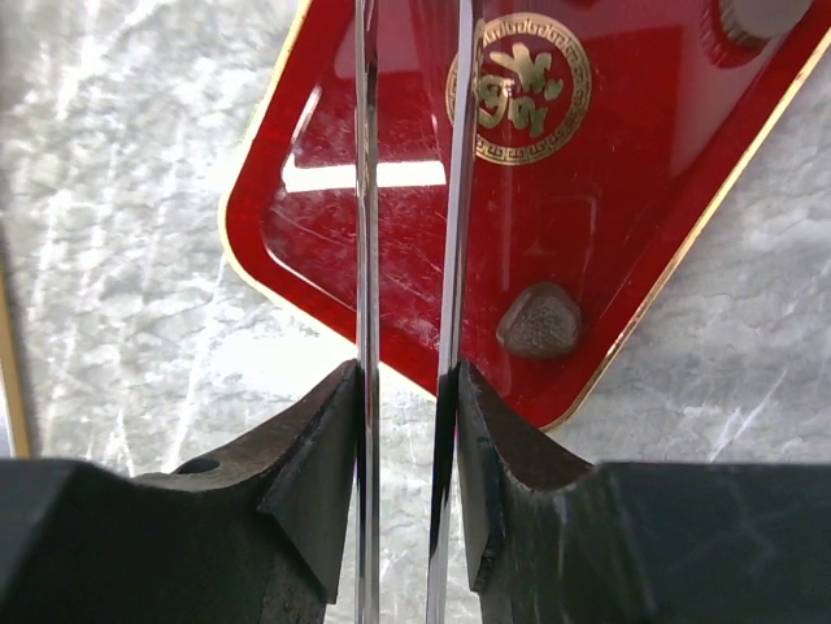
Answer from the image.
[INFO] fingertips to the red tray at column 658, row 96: 13.7 cm.
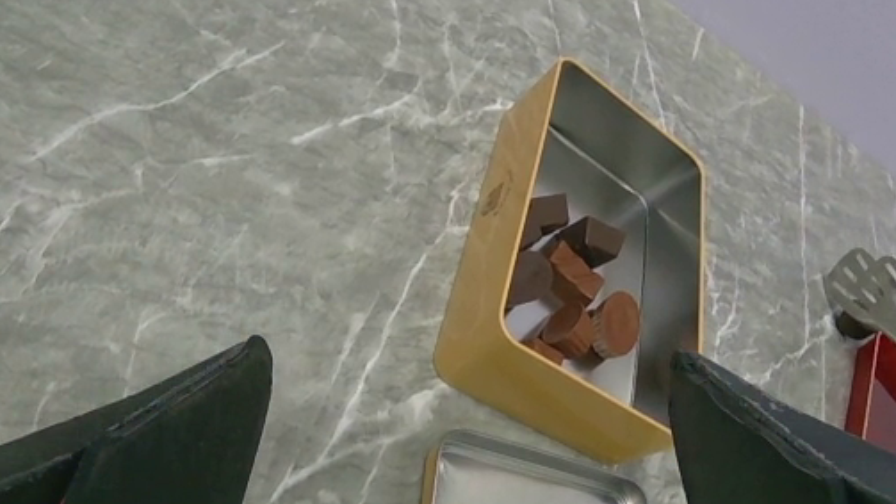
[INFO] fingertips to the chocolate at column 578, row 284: 21.3 cm.
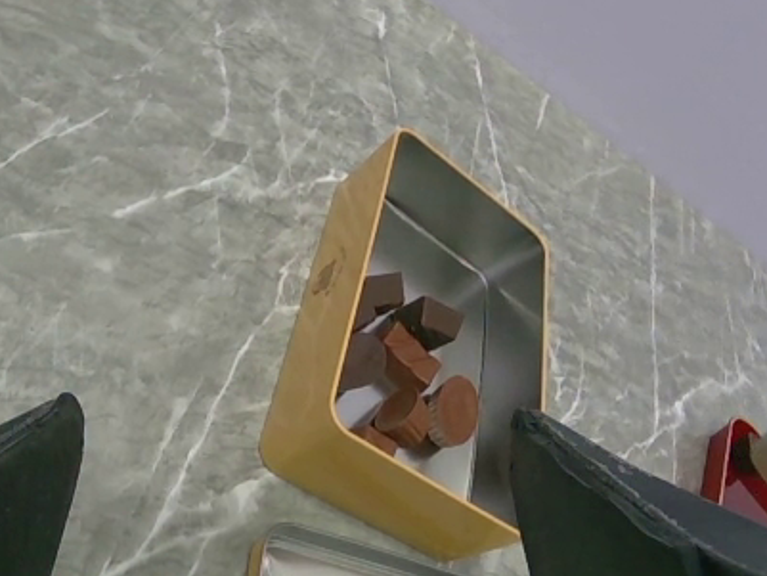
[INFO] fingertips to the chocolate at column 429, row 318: 23.0 cm.
